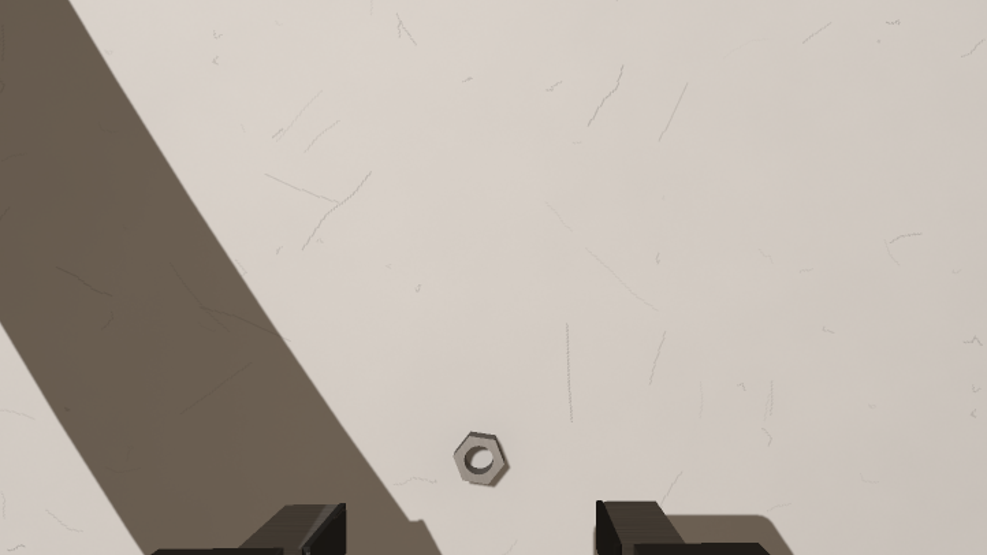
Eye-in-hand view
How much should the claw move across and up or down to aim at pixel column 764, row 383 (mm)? Right 84 millimetres and up 26 millimetres.
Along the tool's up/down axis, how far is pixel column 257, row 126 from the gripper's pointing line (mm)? Up 101 millimetres.
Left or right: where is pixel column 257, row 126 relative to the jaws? Left.
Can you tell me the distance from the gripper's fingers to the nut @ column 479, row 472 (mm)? 41 millimetres.
